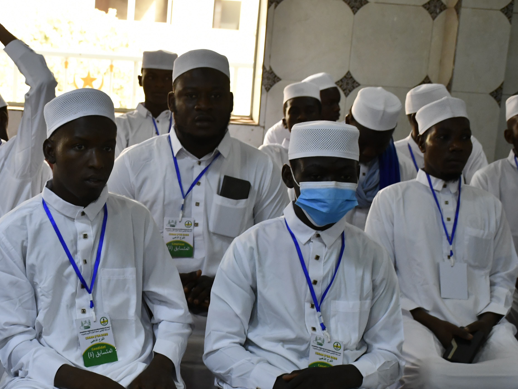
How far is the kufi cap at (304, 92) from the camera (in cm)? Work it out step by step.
Opposite edges: (283, 93), (319, 91)
True size ≈ 16.3 cm
Size in pixels = √((319 - 283)² + (93 - 91)²) = 36 px
Focal length ≈ 1120 px
Depth = focal length · true size / size in pixels = 1120 · 16.3 / 36 = 507.1 cm
